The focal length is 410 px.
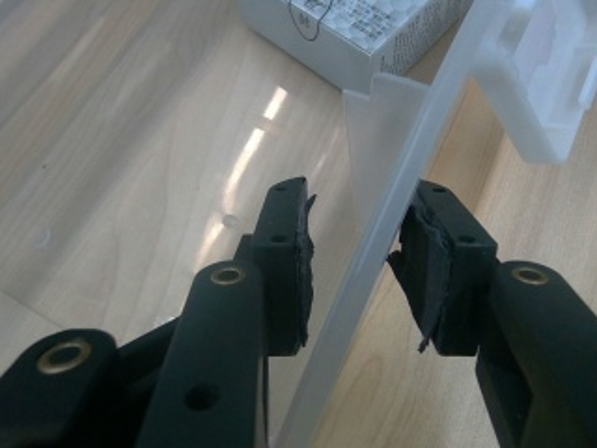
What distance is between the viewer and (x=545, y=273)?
72mm

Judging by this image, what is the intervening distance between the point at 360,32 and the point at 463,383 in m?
0.144

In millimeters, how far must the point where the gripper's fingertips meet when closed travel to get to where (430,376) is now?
75

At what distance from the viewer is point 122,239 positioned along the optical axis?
19.0 centimetres

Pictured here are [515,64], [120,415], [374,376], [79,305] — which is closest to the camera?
[120,415]

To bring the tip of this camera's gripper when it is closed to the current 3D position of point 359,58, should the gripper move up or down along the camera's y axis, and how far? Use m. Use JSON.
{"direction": "up", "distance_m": 0.071}

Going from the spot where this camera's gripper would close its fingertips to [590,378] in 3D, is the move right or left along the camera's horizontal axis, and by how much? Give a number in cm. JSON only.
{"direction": "right", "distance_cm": 2.0}

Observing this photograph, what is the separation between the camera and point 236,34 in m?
0.223

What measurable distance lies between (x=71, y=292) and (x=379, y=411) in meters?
0.140

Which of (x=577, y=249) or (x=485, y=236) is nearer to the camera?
(x=485, y=236)

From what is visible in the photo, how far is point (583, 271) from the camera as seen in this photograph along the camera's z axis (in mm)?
153

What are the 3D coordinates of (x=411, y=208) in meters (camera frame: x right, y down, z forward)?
(0.027, -0.004, 0.094)

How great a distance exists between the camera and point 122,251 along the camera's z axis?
7.40 inches

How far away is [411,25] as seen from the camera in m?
0.168

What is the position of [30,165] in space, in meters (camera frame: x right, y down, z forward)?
(-0.133, -0.029, 0.212)

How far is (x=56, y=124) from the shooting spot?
0.719ft

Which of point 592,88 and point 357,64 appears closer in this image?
point 592,88

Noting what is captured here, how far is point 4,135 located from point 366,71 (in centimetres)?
18.9

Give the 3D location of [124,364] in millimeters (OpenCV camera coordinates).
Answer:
(-28, 23, 67)

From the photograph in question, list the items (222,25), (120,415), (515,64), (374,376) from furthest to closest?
(222,25) → (374,376) → (515,64) → (120,415)

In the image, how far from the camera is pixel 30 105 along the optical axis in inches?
8.90

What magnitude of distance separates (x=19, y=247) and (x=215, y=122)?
107 millimetres

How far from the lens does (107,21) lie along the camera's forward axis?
0.240 meters

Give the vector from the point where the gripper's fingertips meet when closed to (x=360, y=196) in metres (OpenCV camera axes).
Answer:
(0.008, -0.014, 0.062)

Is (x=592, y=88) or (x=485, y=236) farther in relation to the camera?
(x=592, y=88)

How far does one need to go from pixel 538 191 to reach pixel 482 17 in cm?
10.7

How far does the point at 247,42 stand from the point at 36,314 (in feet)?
0.542
